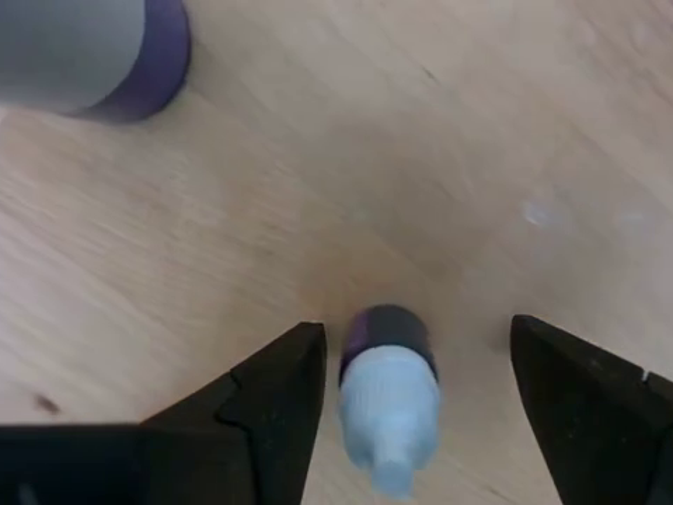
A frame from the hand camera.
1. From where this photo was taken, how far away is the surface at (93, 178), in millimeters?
110
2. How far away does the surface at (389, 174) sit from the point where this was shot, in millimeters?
105
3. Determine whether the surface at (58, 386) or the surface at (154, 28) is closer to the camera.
surface at (154, 28)
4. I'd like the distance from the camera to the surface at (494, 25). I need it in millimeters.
98
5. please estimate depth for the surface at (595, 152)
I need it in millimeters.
101
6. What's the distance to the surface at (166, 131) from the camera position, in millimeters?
107
